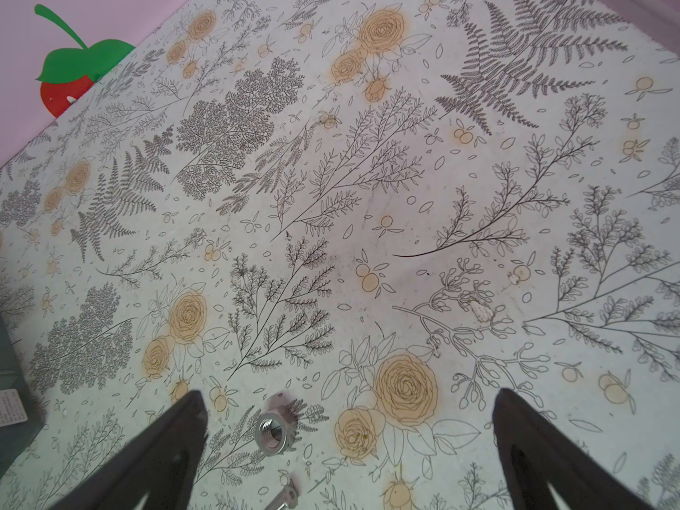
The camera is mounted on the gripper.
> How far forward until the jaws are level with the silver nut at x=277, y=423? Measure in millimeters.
Around 65 mm to go.
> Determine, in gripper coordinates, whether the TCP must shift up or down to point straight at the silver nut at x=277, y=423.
Shift down.
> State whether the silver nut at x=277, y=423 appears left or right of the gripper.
Left, that's it.
